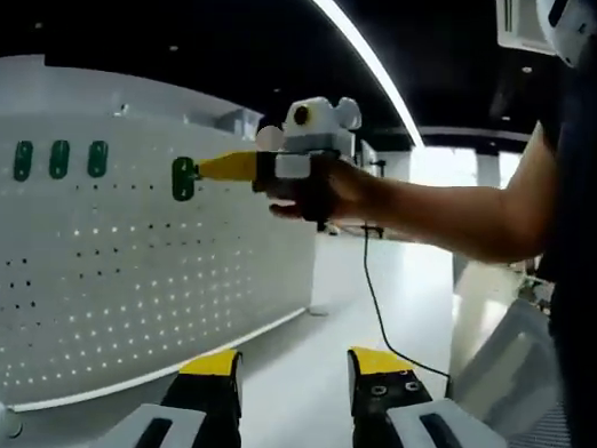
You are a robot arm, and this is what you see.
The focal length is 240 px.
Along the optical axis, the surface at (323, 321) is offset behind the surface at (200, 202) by 19 cm.
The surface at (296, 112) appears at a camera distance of 26 cm.
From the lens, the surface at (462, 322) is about 47 cm away.
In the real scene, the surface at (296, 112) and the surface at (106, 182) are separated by 24 cm, point to point.
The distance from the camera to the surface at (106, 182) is 22 cm.
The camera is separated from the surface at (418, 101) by 328 cm.
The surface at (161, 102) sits 229 cm from the camera.
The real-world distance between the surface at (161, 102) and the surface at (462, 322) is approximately 321 cm.
